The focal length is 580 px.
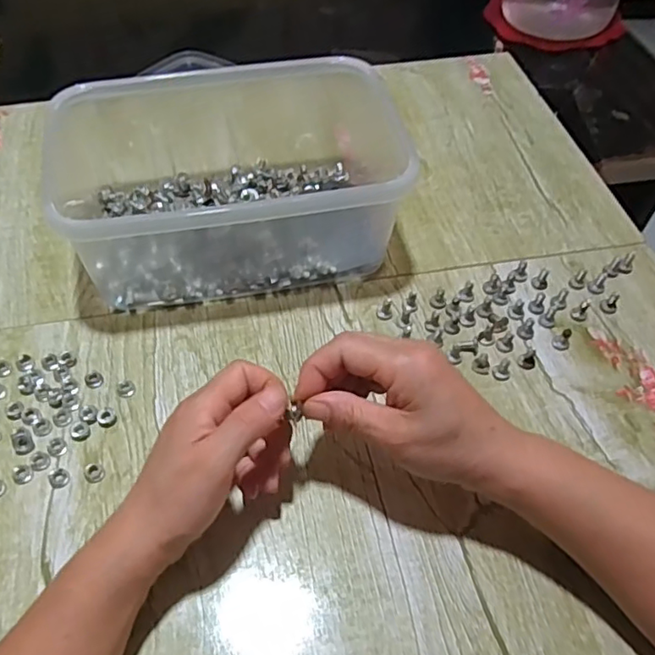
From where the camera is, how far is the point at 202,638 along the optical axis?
28.2cm

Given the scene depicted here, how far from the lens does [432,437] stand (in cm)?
28.4

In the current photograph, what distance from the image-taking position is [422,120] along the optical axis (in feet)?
1.94

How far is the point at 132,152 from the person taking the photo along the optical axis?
541mm

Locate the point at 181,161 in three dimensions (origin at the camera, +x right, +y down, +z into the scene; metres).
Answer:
(-0.134, -0.142, 0.540)

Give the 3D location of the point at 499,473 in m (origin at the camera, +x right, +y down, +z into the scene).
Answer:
(0.084, 0.075, 0.285)

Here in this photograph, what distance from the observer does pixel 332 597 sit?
302 millimetres

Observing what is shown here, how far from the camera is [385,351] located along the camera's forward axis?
0.29 metres

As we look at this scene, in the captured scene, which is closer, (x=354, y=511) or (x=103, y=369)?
(x=354, y=511)

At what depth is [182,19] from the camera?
2.20m

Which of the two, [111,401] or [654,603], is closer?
[654,603]

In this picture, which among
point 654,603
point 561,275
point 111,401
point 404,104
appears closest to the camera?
point 654,603

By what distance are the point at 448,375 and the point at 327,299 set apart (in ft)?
0.56

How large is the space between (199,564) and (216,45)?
2346 millimetres

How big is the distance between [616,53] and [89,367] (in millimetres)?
828

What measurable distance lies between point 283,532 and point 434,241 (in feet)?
0.89

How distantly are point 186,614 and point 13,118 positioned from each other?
0.51 metres

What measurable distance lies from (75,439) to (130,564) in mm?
128

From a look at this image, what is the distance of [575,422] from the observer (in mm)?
382

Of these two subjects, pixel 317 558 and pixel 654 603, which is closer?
pixel 654 603

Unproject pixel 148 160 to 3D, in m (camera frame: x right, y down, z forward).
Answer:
(-0.164, -0.143, 0.538)

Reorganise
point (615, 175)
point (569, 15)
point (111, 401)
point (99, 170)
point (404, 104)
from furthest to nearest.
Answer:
point (569, 15)
point (615, 175)
point (404, 104)
point (99, 170)
point (111, 401)

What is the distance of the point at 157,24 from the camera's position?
2.18 m
